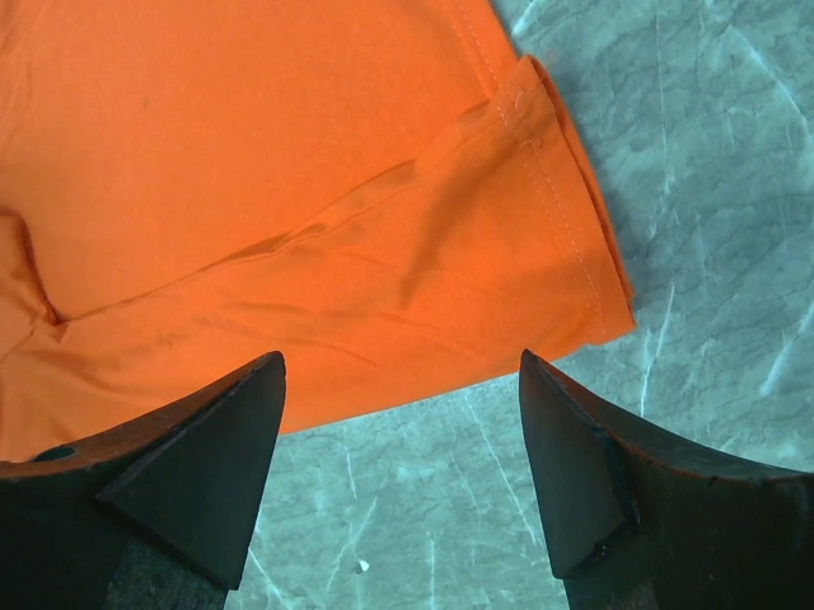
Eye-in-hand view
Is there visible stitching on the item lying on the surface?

Yes, lines of stitching are visible along its edges.

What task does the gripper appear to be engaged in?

Apparently handling or folding a garment.

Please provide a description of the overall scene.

A piece of orange fabric with stitched hems, which appears to be a garment, lies on a blue-green surface with a pale, marble-like veined pattern. Part of the fabric is folded over, and it extends beyond the left and top edges of the view. Two dark gripper fingers are visible at the lower left and lower right.

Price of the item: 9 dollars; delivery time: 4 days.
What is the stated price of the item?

9 dollars.

Compute the distance along the gripper's forward axis from the finger tips to the orange t-shirt at [256, 153]. Report lengths in cm.

about 14.5 cm

